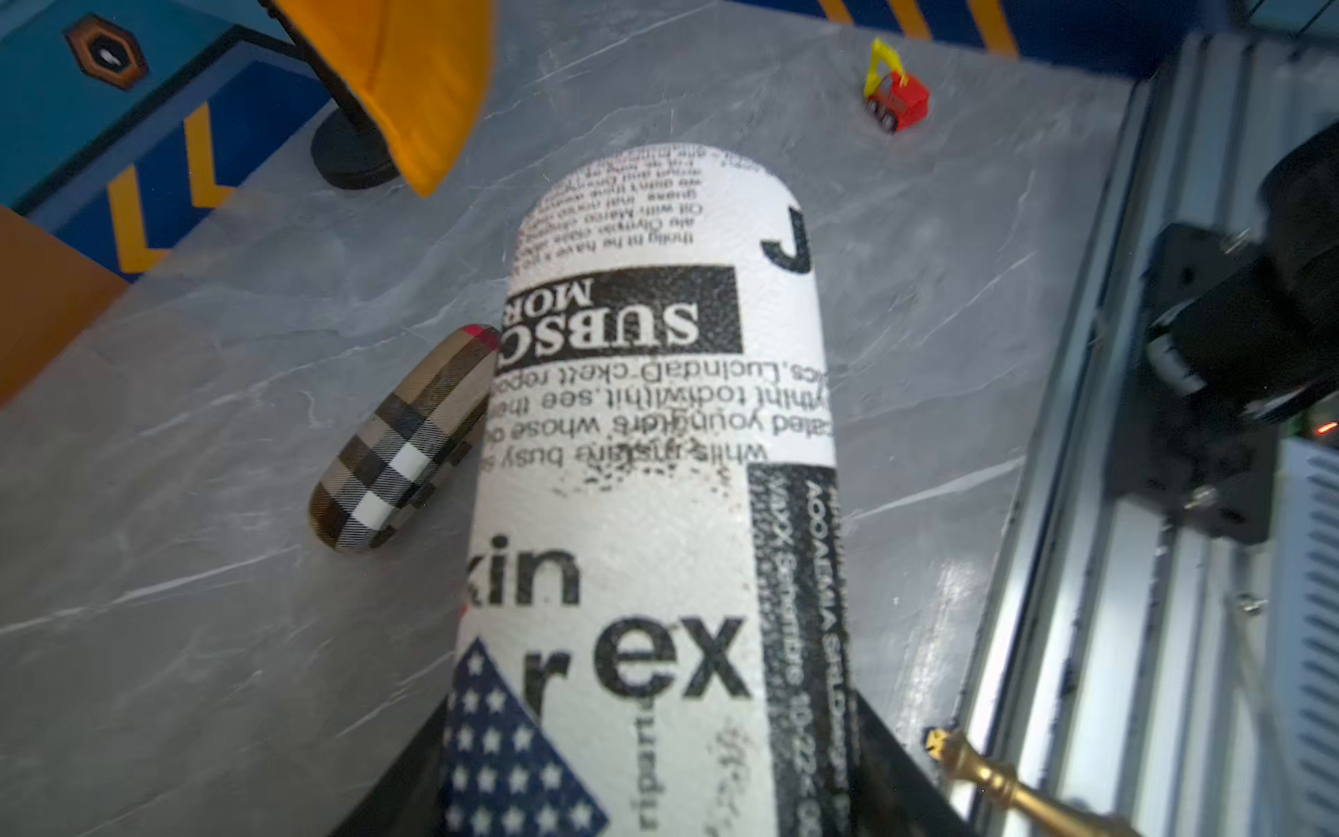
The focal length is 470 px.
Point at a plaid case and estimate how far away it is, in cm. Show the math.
Pixel: (406, 441)
Opposite edges: (377, 407), (449, 471)
Apparent span = sqrt((449 - 377)**2 + (471 - 407)**2) = 96 px
Physical span ~ 6.1 cm
Distance from the camera = focal length * physical span / apparent span = 470 * 6.1 / 96 = 29.9 cm
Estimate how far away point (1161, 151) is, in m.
0.357
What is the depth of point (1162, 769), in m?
0.224
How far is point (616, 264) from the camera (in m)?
0.088
